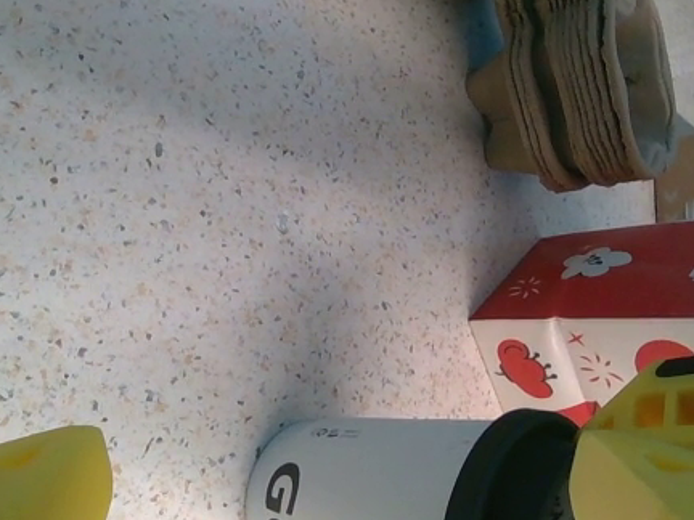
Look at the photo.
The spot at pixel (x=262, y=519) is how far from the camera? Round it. The camera is 0.23m from the spot at pixel (x=262, y=519).
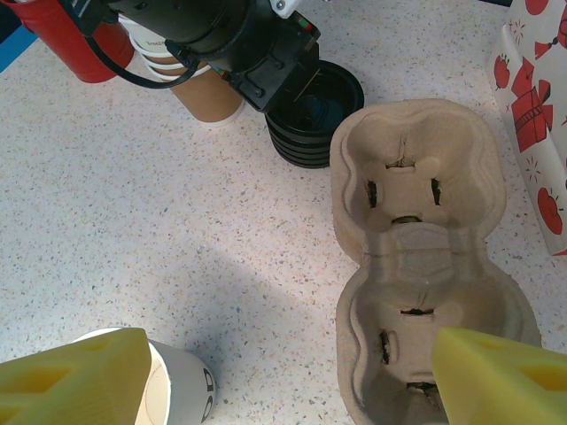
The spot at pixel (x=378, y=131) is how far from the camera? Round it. The camera is 0.24m from the spot at pixel (x=378, y=131).
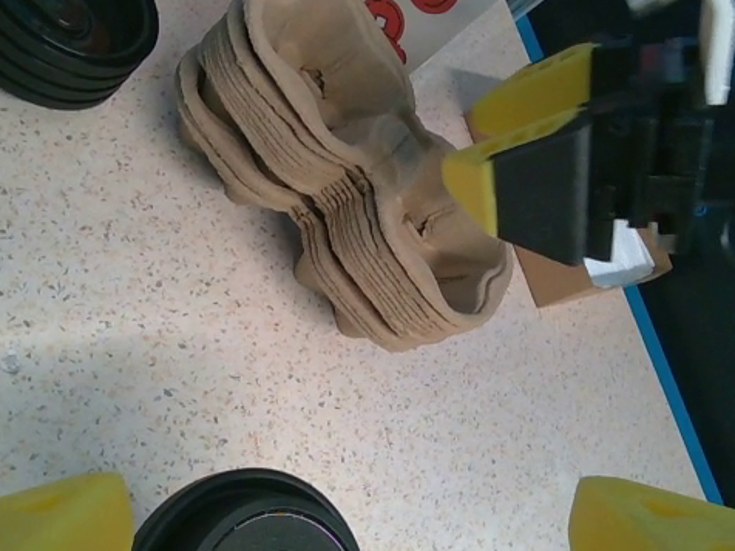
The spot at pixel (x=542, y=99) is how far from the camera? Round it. The camera is 0.30m from the spot at pixel (x=542, y=99).
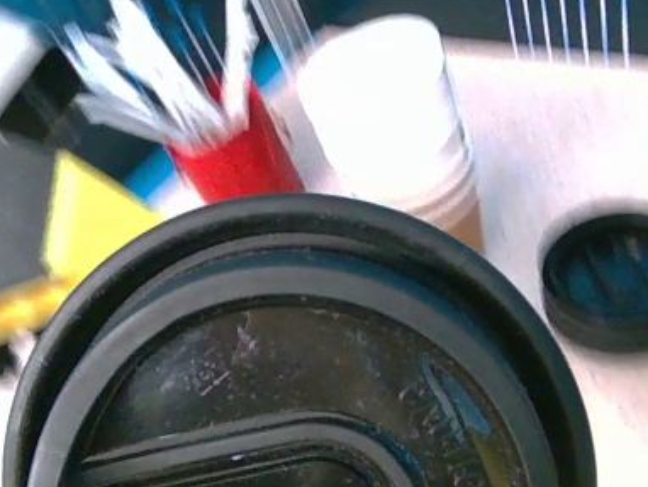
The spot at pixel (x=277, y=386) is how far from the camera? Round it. The camera is 0.08m from the spot at pixel (x=277, y=386).
